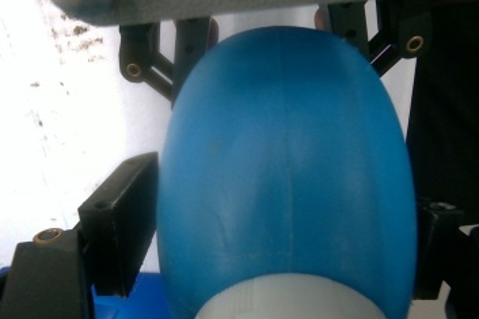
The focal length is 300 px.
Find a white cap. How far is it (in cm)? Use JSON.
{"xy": [286, 302], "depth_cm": 5.4}
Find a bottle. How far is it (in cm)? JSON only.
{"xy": [284, 156], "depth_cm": 6.1}
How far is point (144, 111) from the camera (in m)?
0.236
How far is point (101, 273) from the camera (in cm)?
7.4
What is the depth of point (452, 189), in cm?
31.3
